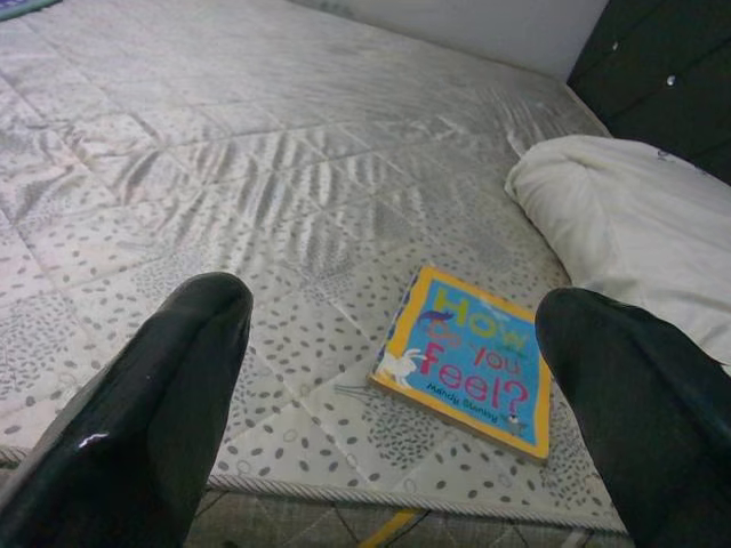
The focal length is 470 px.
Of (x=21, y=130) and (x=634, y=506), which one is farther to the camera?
(x=21, y=130)

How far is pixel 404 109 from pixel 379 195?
0.367m

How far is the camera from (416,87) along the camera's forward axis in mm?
1074

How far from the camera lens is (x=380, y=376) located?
0.425 meters

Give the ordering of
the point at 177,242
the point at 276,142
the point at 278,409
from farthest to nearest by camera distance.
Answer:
the point at 276,142, the point at 177,242, the point at 278,409

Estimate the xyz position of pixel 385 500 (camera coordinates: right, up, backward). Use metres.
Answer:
(0.010, -0.175, -0.354)

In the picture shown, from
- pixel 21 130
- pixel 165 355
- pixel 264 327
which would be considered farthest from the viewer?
pixel 21 130

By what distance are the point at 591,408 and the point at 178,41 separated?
1027mm

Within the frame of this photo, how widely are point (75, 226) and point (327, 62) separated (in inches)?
28.72

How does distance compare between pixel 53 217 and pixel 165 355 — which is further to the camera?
pixel 53 217

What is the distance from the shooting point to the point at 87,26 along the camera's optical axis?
837mm

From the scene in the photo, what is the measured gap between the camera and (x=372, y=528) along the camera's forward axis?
0.350 meters

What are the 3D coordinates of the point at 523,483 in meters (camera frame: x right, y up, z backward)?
(0.129, -0.180, -0.394)

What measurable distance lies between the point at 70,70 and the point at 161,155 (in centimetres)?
26.8

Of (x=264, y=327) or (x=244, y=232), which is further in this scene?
(x=244, y=232)

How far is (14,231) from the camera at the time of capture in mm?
448

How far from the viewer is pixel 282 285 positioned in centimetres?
48.6

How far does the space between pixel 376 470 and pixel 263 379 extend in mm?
121

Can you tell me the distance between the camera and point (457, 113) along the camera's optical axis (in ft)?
3.350

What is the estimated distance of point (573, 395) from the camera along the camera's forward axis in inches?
3.57

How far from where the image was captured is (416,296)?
20.52 inches

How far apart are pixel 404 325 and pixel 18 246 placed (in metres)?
0.379

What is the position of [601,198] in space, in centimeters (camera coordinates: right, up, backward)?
(29.2, 9.4, -59.2)
